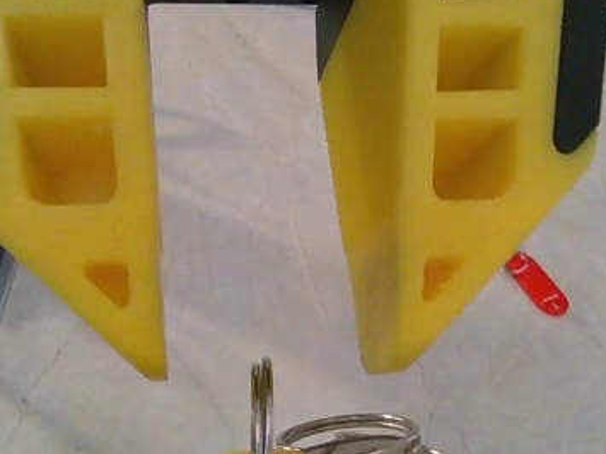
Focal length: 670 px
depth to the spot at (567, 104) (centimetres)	8.4
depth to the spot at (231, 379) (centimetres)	34.8
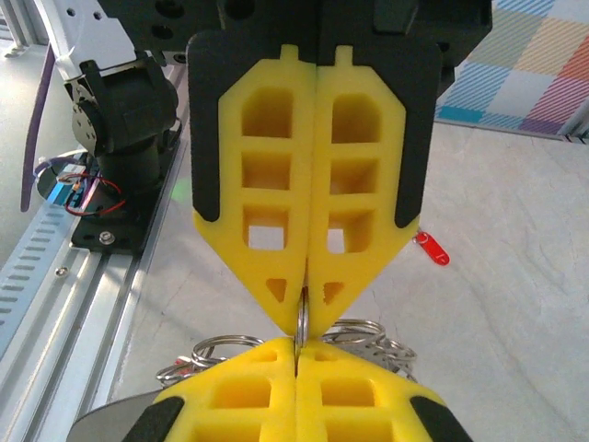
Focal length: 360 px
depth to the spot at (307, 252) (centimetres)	8.1
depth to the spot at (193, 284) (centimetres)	35.3
